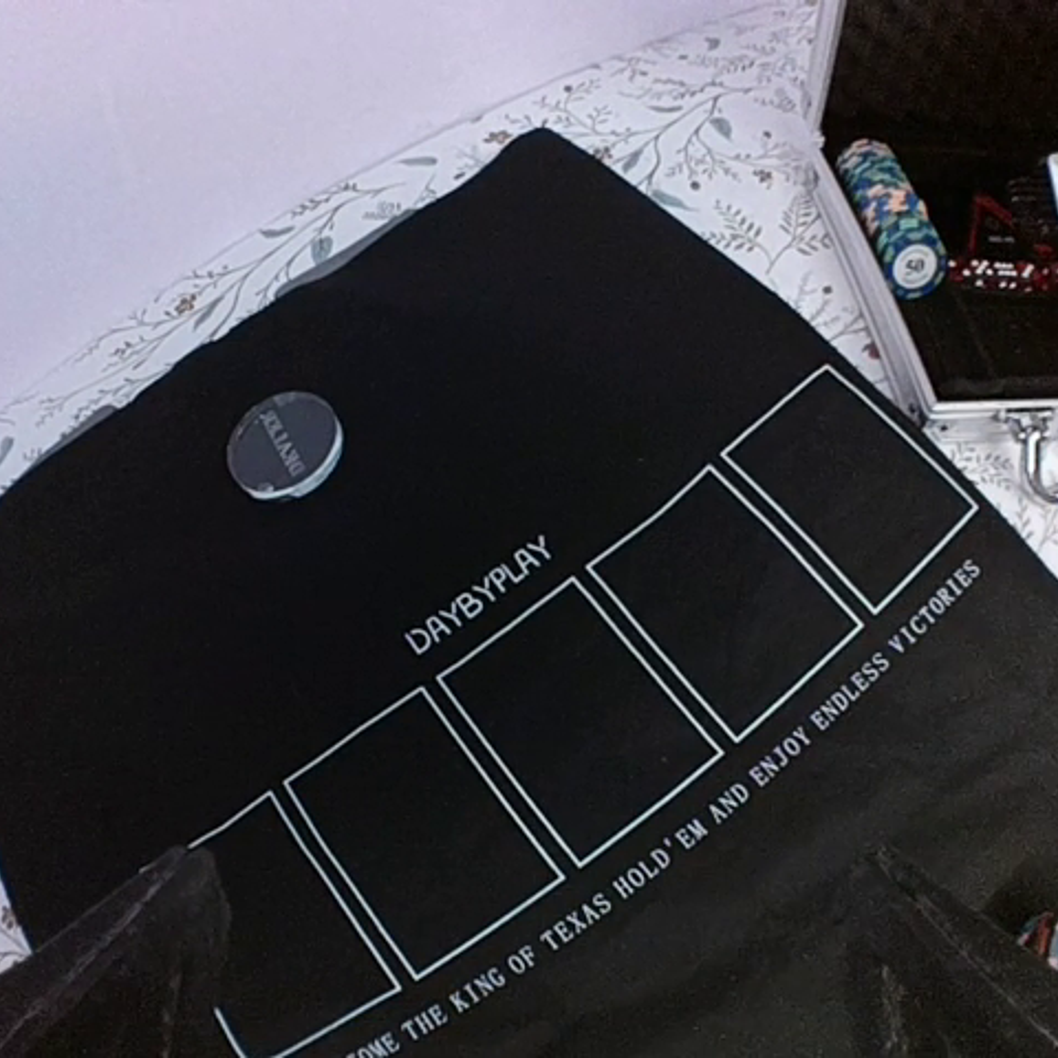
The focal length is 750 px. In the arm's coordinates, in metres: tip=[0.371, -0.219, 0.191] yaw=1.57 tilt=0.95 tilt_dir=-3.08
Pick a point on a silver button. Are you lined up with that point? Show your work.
Silver button: pixel (287, 441)
Where the gripper would land if lowered straight down: (573, 896)
Error right in the image ≈ -0.137 m
Error up in the image ≈ 0.206 m
Image right, in the arm's axes = (cos(yaw), sin(yaw)) = (cos(1.57), sin(1.57)) = (0.001, 1.000)
Image up, in the arm's axes = (-sin(yaw), cos(yaw)) = (-1.000, 0.001)
Move = error right · image right + error up · image up = -0.137 · (0.001, 1.000) + 0.206 · (-1.000, 0.001) = (-0.206, -0.137) m
Goal = tip + move = (0.371, -0.219) + (-0.206, -0.137) = (0.165, -0.356) m
Distance to move = √((-0.206)² + (-0.137)²) = 0.247 m
Lined up (within 0.02 m)? 0.247 ≥ 0.02, so no
